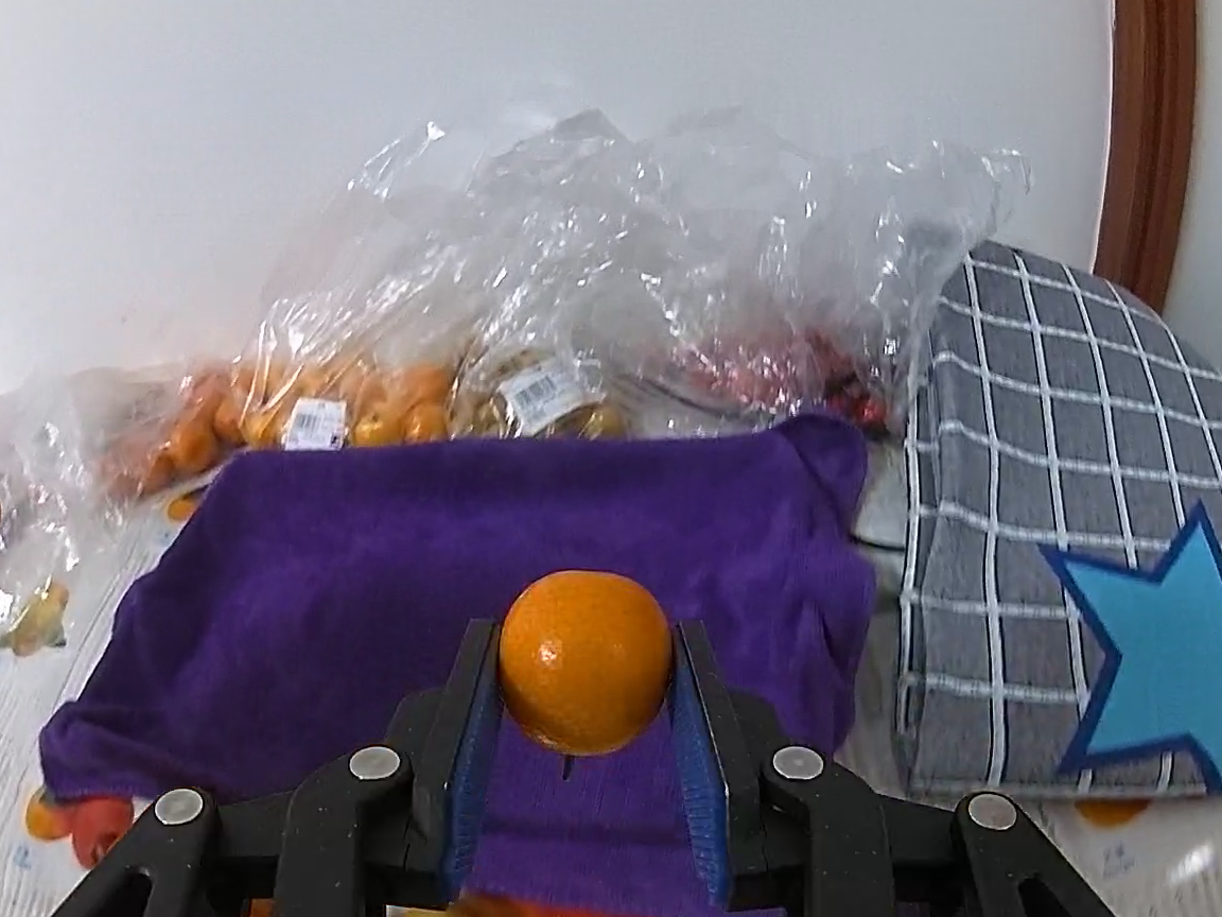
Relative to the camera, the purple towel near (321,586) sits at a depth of 12.8 inches.
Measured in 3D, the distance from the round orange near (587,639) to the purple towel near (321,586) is 10.3 inches.
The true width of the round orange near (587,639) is 1.2 inches.
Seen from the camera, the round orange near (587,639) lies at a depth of 4.1 inches.
